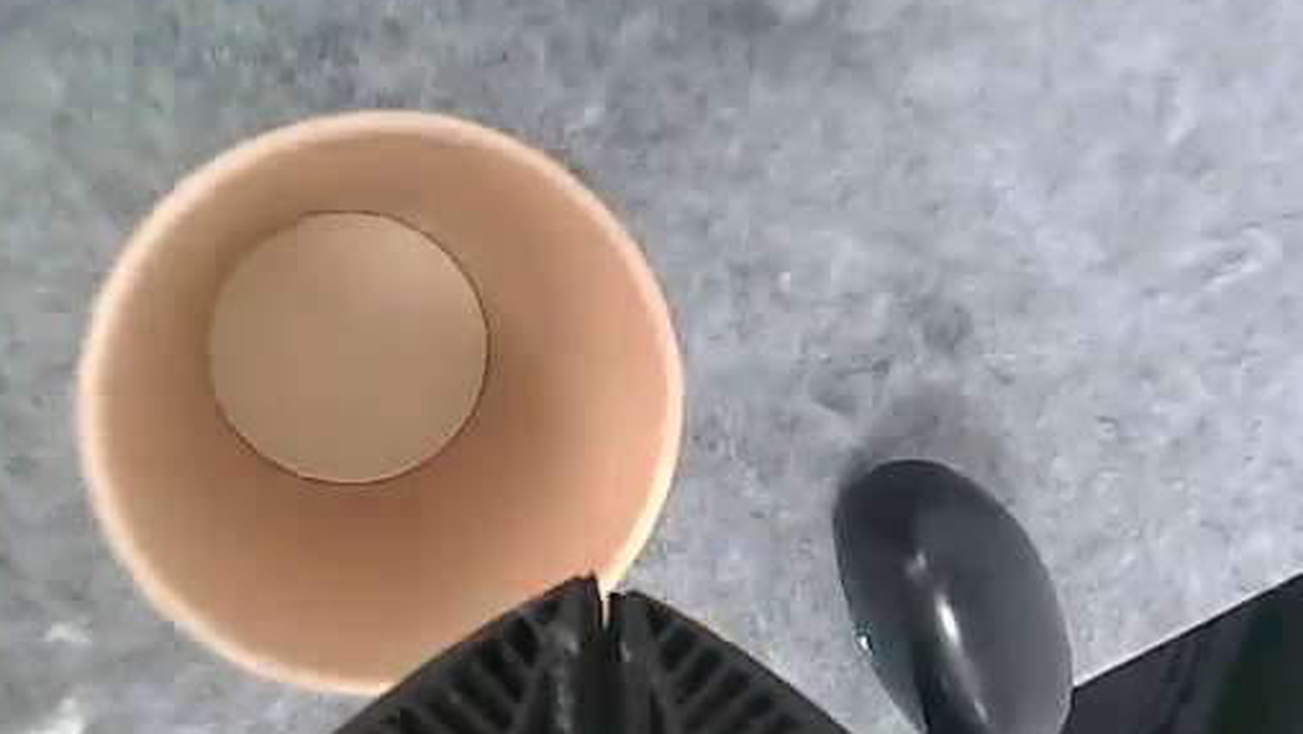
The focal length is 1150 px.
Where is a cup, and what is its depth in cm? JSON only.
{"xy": [378, 399], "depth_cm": 22.7}
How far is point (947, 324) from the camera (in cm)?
27.2
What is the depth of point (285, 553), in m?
0.181
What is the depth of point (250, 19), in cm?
21.2
